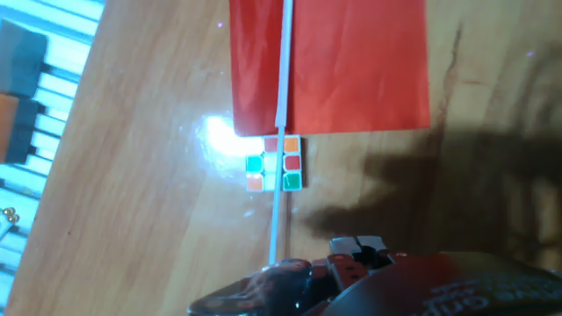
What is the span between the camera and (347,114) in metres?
0.46

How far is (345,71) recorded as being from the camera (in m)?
0.46

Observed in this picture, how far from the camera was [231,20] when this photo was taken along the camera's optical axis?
45.7 centimetres

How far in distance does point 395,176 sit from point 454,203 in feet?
0.25

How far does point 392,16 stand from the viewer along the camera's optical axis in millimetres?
460

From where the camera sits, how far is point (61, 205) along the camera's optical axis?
0.46 m

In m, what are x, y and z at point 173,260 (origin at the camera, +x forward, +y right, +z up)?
(0.465, -0.132, -0.116)

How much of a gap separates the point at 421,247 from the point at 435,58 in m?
0.22

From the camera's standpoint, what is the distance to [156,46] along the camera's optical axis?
45.8cm

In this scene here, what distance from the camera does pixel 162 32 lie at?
0.46m

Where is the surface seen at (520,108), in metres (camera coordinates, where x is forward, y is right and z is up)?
(0.465, 0.272, 0.061)

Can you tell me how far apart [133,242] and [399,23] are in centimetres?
40.0

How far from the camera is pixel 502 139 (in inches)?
18.33

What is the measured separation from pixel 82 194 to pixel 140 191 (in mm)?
67

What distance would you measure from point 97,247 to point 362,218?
311mm

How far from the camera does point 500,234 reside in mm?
469

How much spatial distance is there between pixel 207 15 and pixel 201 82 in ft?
0.25

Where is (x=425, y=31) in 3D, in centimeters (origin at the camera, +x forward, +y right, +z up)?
(46.1, 16.0, 14.9)
